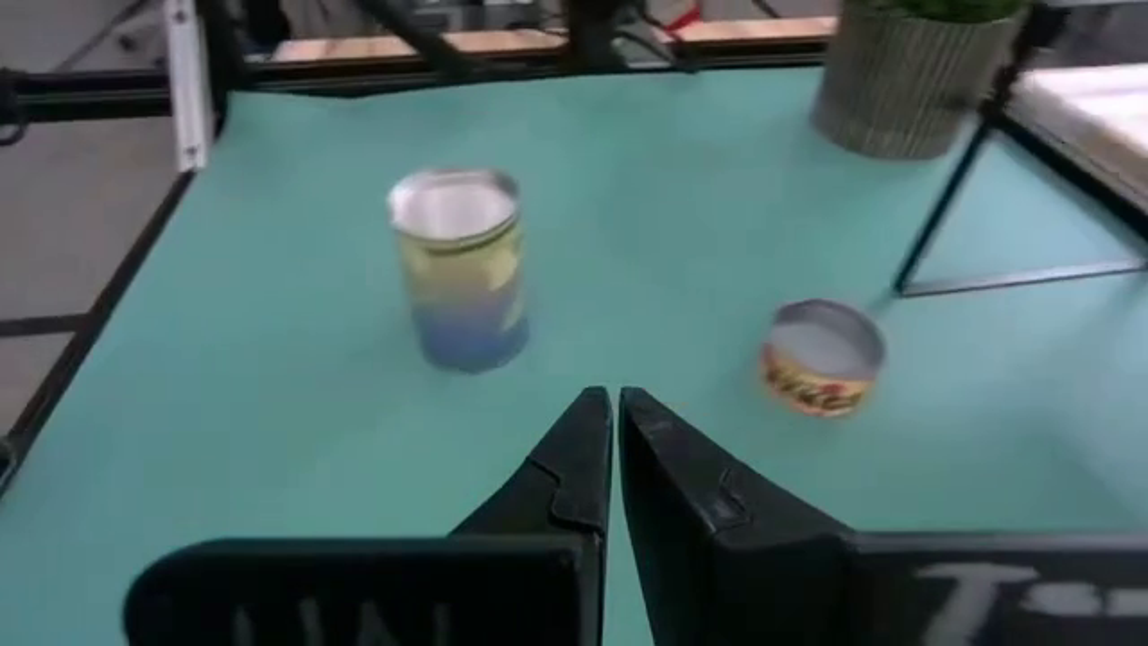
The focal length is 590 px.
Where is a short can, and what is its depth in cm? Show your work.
Pixel: (826, 359)
Edges: (769, 331), (872, 382)
Span in the image = √((872 - 769)² + (382 - 331)²) = 115 px
True span ≈ 5.7 cm
Depth = focal length × true span / span in the image = 590 × 5.7 / 115 = 29.2 cm
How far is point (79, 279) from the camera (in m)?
1.667
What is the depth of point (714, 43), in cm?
65.3
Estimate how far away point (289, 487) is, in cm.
28.6
